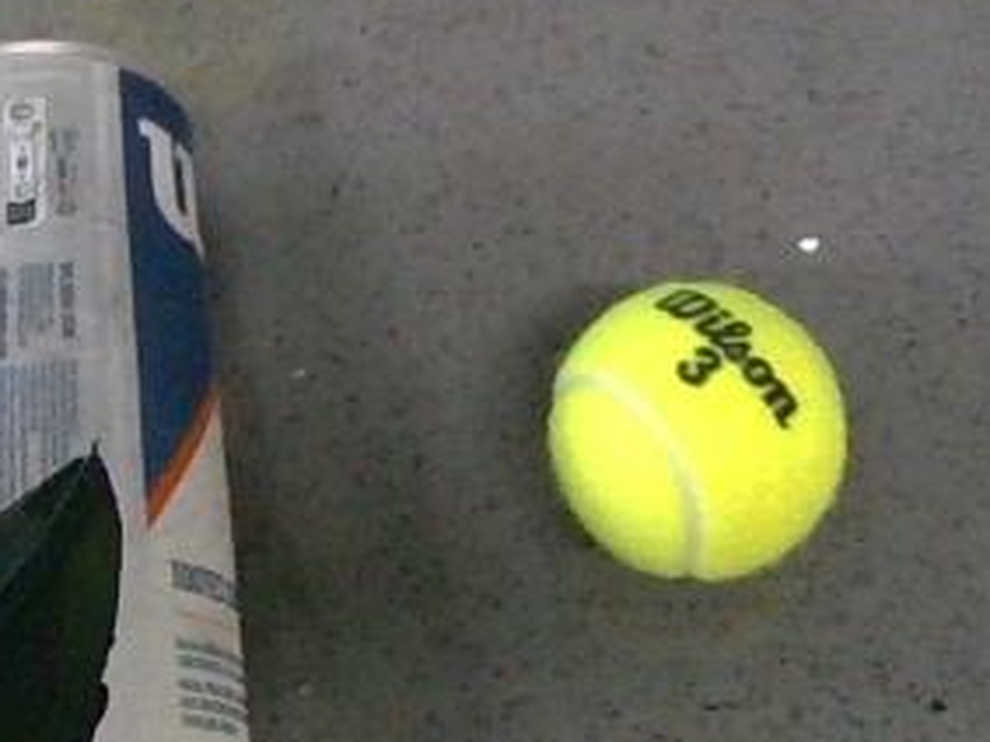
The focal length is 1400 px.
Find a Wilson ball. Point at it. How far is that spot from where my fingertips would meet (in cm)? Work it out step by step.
Where the fingertips would meet: pixel (667, 508), depth ≈ 10.0 cm
Wilson ball: pixel (697, 428), depth ≈ 29.5 cm
Forward = object depth - fingertip depth = 29.5 - 10.0 = 19.5 cm
Right of the fingertips ≈ 2.2 cm
Down from the fingertips ≈ 2.7 cm
Straight-line distance = sqrt(forward^2 + right^2 + down^2) = sqrt(19.5^2 + 2.2^2 + 2.7^2) = 19.8 cm
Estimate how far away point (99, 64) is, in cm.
34.9
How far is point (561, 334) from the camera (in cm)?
37.3
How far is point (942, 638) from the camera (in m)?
0.321
